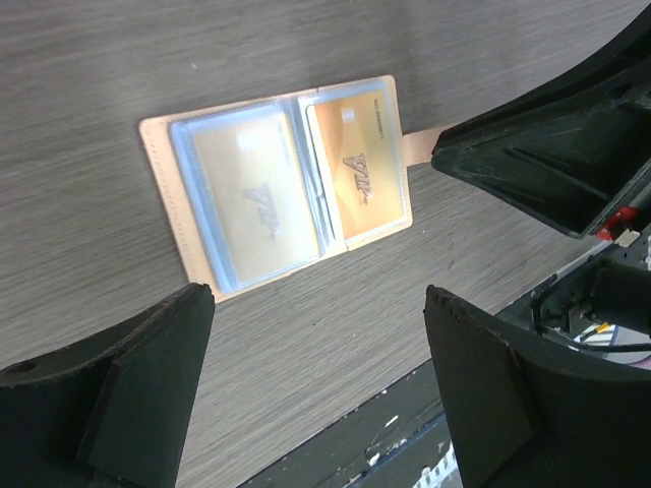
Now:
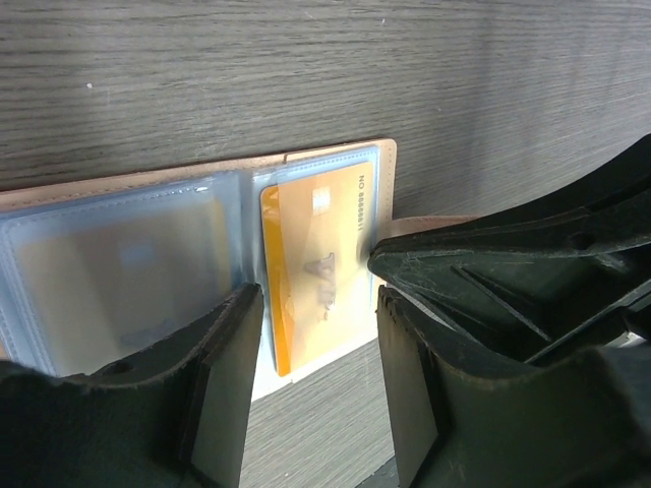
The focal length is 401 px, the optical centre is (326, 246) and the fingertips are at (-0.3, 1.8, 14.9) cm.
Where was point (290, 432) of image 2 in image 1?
[349, 298]
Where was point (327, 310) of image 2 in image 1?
[365, 196]
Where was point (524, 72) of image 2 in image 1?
[483, 11]
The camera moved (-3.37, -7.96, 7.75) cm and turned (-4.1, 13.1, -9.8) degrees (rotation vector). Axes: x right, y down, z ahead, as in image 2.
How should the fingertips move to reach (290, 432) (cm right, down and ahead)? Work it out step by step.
In image 1: (349, 298)
Lens distortion: small
Corrected for the turn = (349, 298) rotated by (4.1, -13.1, 9.8) degrees = (250, 265)
Shift in y = 265 - 432 = -167 px
Pixels from centre = 265 - 246 = 19 px
Depth = (focal length × move down - pixels from centre × move ahead) / shift = (401 × (-7.96) - 19 × 7.75) / (-167) = (-3191.96 - 147.25) / (-167) = -3339.21 / (-167) = 20.0 cm
Right of the camera = (x - centre x) × depth / focal length = (290 - 326) × 20.0 / 401 = -1.8 cm
Down from the camera = (y - centre y) × depth / focal length = (432 - 246) × 20.0 / 401 = 9.3 cm
Offset = (right, down, depth) - fingertips = (-1.8, 9.3, 20.0) - (-0.3, 1.8, 14.9) = (-1.5, 7.5, 5.1) cm
Would the fingertips close on that exact spot? no
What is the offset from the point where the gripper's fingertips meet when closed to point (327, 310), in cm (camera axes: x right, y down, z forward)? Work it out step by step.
In image 1: (365, 196)
Lens distortion: small
Corrected for the turn = (365, 196) rotated by (4.1, -13.1, 9.8) degrees = (284, 166)
Shift in y = 166 - 310 = -144 px
Pixels from centre = 166 - 246 = -80 px
Depth = (focal length × move down - pixels from centre × move ahead) / shift = (401 × (-7.96) - (-80) × 7.75) / (-144) = (-3191.96 - (-620)) / (-144) = -2571.96 / (-144) = 17.9 cm
Right of the camera = (x - centre x) × depth / focal length = (327 - 326) × 17.9 / 401 = 0.0 cm
Down from the camera = (y - centre y) × depth / focal length = (310 - 246) × 17.9 / 401 = 2.9 cm
Offset = (right, down, depth) - fingertips = (0.0, 2.9, 17.9) - (-0.3, 1.8, 14.9) = (0.3, 1.1, 3.0) cm
Would the fingertips close on that exact spot? no
